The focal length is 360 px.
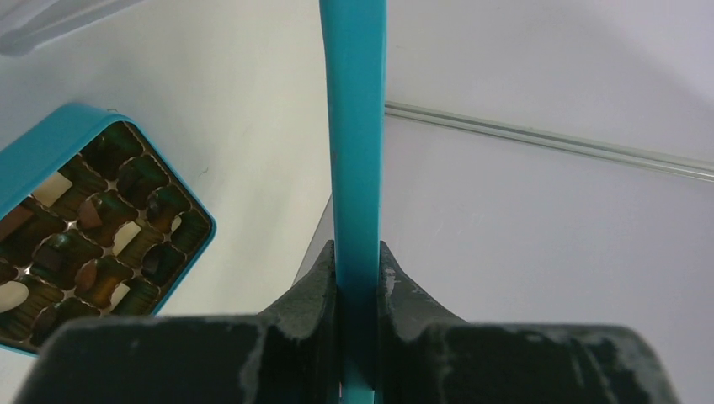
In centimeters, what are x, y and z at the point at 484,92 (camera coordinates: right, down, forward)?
(26.5, -24.3, 79.1)

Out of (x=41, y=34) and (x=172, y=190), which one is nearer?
(x=41, y=34)

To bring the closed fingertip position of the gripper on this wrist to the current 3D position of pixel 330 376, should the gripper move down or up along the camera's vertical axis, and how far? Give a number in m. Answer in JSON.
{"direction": "down", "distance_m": 0.021}

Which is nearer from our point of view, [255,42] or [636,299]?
[255,42]

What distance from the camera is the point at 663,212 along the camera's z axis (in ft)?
2.418

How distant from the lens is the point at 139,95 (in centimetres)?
35.7

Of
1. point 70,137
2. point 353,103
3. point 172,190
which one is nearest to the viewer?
point 353,103

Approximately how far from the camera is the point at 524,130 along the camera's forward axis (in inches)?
33.61

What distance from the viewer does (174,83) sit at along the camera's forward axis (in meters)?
0.389

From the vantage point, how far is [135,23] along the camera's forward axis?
334mm

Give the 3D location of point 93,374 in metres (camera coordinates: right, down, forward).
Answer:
(-0.024, 0.015, 0.032)

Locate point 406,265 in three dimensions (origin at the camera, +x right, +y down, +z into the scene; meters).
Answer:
(0.098, 0.140, 0.824)

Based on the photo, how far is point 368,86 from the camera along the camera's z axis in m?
0.071

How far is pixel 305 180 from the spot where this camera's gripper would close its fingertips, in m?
0.566

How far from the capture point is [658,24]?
20.70 inches

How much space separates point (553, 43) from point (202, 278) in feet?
2.222

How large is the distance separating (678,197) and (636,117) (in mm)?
194

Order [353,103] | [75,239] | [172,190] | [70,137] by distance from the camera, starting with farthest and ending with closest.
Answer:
[172,190]
[75,239]
[70,137]
[353,103]

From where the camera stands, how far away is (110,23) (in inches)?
12.43

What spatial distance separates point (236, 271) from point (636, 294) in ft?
2.439

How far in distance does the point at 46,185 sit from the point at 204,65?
207 millimetres

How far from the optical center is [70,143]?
26.8 cm

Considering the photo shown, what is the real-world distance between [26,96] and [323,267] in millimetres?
313

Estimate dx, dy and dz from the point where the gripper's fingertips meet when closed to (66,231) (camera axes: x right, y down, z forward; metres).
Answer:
(-0.241, 0.004, 0.147)

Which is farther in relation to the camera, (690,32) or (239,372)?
(690,32)

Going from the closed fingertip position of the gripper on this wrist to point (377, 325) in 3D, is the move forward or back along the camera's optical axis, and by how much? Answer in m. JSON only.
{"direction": "back", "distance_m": 0.047}

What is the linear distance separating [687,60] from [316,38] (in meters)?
0.591
